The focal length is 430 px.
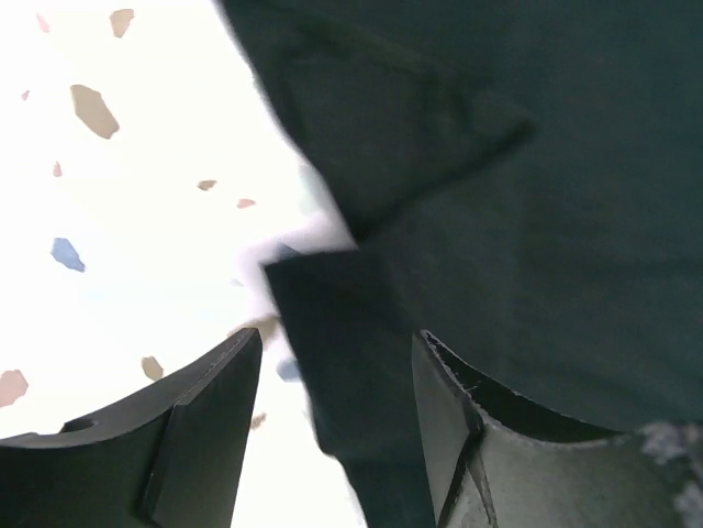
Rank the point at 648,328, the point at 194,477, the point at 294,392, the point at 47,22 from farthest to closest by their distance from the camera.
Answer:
the point at 648,328
the point at 294,392
the point at 47,22
the point at 194,477

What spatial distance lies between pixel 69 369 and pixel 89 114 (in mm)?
103

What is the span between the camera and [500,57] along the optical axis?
0.18 metres

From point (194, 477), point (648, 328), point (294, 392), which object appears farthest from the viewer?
point (648, 328)

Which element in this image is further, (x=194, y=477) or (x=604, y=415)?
(x=604, y=415)

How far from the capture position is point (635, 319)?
232 millimetres

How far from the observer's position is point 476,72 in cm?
17.6

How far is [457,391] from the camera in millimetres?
91

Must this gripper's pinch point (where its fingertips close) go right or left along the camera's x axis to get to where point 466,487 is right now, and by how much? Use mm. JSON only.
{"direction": "right", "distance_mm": 28}

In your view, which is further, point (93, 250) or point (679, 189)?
point (679, 189)

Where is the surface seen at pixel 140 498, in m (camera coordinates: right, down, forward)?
(-0.033, 0.035, 0.065)

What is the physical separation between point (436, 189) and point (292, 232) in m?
0.07

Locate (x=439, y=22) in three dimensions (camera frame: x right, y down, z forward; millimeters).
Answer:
(33, -98, 170)

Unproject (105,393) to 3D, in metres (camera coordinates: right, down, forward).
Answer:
(-0.109, 0.054, 0.182)

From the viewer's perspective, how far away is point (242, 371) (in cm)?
12.1

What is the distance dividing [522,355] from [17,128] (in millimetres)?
239

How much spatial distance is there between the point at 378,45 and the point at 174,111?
0.08 meters

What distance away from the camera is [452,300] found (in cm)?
20.2

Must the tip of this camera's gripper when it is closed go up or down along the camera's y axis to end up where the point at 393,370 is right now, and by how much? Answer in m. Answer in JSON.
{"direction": "down", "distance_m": 0.025}

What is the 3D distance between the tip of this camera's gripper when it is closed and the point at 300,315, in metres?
0.05

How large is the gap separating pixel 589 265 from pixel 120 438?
0.718 feet

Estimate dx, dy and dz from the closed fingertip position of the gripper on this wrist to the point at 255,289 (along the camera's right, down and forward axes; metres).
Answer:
(-0.037, -0.015, 0.037)

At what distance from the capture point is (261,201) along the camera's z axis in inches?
6.98

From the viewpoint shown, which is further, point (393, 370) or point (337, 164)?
point (393, 370)

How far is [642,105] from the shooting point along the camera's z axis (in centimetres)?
20.2

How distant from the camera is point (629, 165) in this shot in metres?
0.21
